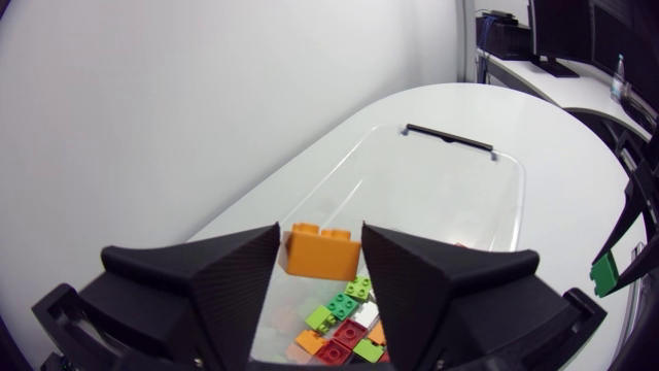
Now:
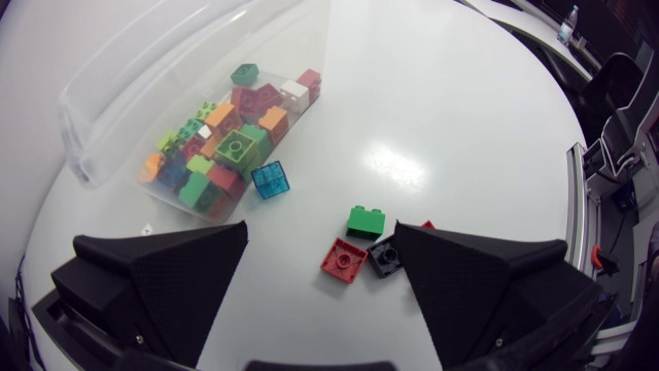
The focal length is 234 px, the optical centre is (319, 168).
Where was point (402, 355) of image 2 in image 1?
out of view
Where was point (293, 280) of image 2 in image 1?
out of view
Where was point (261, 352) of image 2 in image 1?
out of view
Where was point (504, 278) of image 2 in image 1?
on the gripper
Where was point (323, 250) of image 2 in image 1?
out of view
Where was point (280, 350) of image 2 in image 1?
out of view
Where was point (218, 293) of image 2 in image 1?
on the gripper
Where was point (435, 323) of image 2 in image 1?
on the gripper
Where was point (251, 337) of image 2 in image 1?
out of view
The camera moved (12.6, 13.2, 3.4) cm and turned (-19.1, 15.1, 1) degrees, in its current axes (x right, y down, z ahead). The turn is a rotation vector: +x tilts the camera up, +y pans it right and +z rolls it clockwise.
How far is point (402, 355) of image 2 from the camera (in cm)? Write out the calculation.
In image 1: out of view, so can't triangulate
Depth by eye ≈ 15.9 cm
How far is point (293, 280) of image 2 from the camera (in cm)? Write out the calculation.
In image 1: out of view, so can't triangulate
Depth by eye ≈ 20.3 cm
